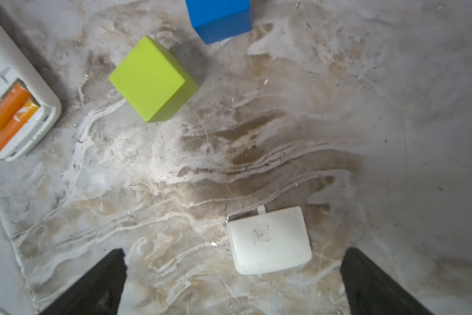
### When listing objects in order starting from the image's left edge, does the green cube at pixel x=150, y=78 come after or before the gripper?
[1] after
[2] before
[2]

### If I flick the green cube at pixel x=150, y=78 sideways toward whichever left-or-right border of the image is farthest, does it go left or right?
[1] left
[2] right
[2]

